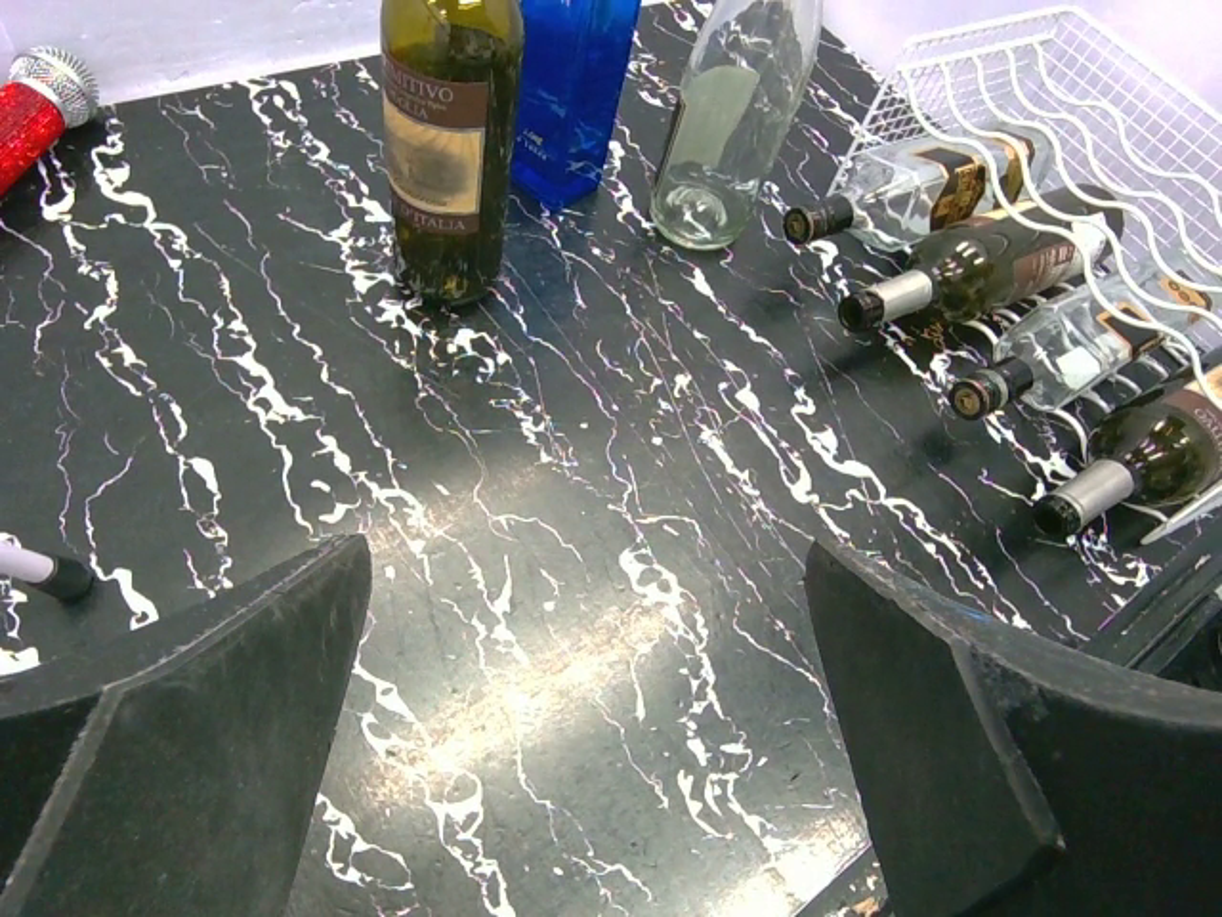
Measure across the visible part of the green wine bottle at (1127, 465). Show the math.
Actual size ≈ 6.4 cm
Opposite edges: (1102, 422), (1152, 507)
Apparent size = √((1152 − 1102)² + (507 − 422)²) = 99 px
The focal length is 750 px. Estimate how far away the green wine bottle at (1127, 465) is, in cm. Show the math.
Depth = focal length × actual size ÷ apparent size = 750 × 6.4 ÷ 99 = 48.5 cm
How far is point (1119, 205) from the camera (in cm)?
58.7
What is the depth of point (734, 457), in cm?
49.9
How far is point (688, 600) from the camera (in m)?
0.439
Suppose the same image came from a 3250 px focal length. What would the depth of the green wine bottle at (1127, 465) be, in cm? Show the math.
Depth = focal length × actual size ÷ apparent size = 3250 × 6.4 ÷ 99 = 210.1 cm
